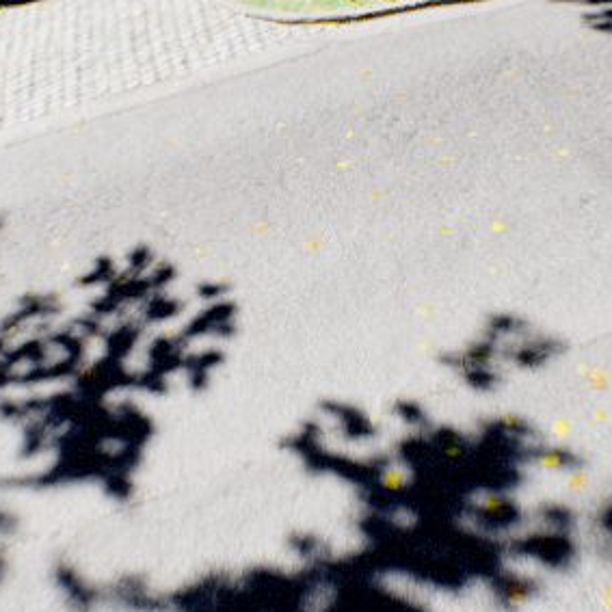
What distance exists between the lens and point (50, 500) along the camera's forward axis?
467 centimetres

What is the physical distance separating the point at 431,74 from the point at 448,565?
4.53 metres

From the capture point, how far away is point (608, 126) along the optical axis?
18.5 feet

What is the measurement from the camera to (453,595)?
12.5 feet

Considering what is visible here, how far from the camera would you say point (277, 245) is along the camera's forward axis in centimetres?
558

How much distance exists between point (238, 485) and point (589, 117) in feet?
13.6

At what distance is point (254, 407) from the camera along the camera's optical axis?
474 cm

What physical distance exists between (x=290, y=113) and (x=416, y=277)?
8.11 feet

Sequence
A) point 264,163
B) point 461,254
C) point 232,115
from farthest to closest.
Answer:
point 232,115, point 264,163, point 461,254

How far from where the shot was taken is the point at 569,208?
5.18 m

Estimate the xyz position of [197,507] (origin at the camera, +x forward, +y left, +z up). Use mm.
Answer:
(4421, 639, -1175)

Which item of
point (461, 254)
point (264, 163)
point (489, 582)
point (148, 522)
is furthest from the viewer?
point (264, 163)

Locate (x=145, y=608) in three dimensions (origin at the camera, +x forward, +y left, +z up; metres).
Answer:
(4.14, 0.87, -1.63)

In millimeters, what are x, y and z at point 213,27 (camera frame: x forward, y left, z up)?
(7923, 1107, 3343)

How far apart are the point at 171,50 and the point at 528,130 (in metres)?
4.28

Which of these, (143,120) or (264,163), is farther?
(143,120)

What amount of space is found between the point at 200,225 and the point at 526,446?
3.19 meters

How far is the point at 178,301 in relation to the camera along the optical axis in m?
5.45

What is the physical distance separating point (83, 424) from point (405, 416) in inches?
86.6

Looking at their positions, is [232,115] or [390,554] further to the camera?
[232,115]

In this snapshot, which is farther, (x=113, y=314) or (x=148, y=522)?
(x=113, y=314)

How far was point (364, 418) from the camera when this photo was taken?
4.51 meters

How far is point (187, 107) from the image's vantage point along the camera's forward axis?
7.05 meters
